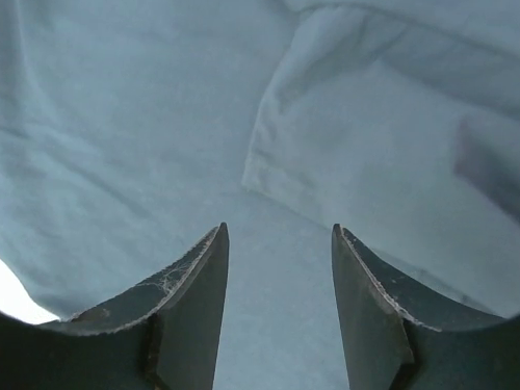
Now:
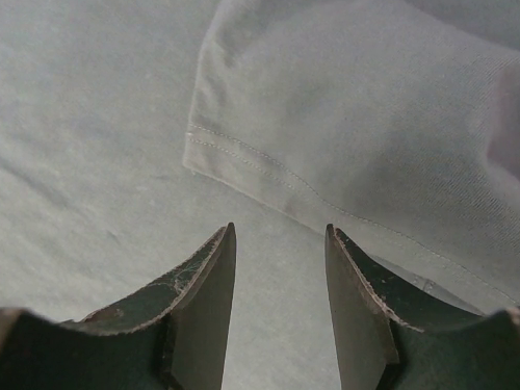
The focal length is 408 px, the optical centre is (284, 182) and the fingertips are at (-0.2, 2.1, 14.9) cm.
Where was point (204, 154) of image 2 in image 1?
[259, 175]
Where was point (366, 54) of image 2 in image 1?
[377, 108]
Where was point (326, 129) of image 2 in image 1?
[349, 158]
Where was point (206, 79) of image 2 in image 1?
[263, 122]
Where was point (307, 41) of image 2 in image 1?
[336, 98]
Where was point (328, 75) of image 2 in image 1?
[350, 121]
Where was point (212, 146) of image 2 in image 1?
[265, 169]
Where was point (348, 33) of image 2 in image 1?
[364, 93]
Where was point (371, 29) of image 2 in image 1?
[380, 91]
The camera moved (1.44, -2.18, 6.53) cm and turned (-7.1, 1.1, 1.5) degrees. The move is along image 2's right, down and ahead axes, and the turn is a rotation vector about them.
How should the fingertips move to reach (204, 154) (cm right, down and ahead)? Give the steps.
In image 1: (259, 175)
Lens distortion: small
Without the rotation = (259, 175) rotated by (7.1, -1.1, -1.5) degrees = (250, 125)
Disparity in x = 250 - 204 = 46 px
Pixels from centre = 250 - 284 = -34 px
Depth = (focal length * move right - pixels from centre * move ahead) / disparity = (408 * 1.44 - (-34) * 6.53) / 46 = (587.52 - (-222.02)) / 46 = 809.54 / 46 = 17.6 cm
Right of the camera = (x - centre x) * depth / focal length = (204 - 284) * 17.6 / 408 = -3.5 cm
Down from the camera = (y - centre y) * depth / focal length = (154 - 182) * 17.6 / 408 = -1.2 cm
Offset = (right, down, depth) - fingertips = (-3.5, -1.2, 17.6) - (-0.2, 2.1, 14.9) = (-3.3, -3.3, 2.7) cm
Between the fingers? no
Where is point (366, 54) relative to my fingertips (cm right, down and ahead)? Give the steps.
In image 1: (377, 108)
Lens distortion: small
Without the rotation = (377, 108) rotated by (7.1, -1.1, -1.5) degrees = (369, 52)
Disparity in x = 369 - 366 = 3 px, too small to triangulate
Depth by eye ≈ 14.8 cm
Right of the camera = (x - centre x) * depth / focal length = (366 - 284) * 14.8 / 408 = 3.0 cm
Down from the camera = (y - centre y) * depth / focal length = (54 - 182) * 14.8 / 408 = -4.6 cm
Offset = (right, down, depth) - fingertips = (3.0, -4.6, 14.8) - (-0.2, 2.1, 14.9) = (3.2, -6.7, -0.1) cm
Between the fingers? no
